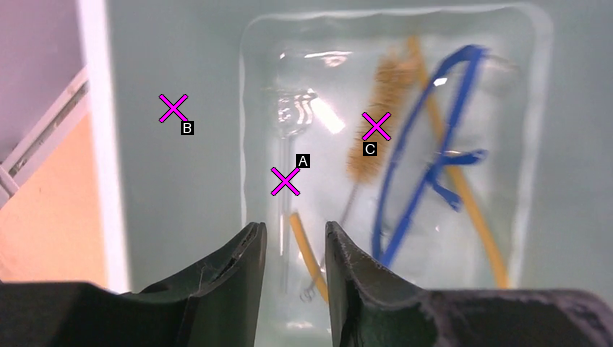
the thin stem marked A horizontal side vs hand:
left
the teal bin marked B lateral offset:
left: 5.8 centimeters
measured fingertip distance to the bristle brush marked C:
11.4 centimeters
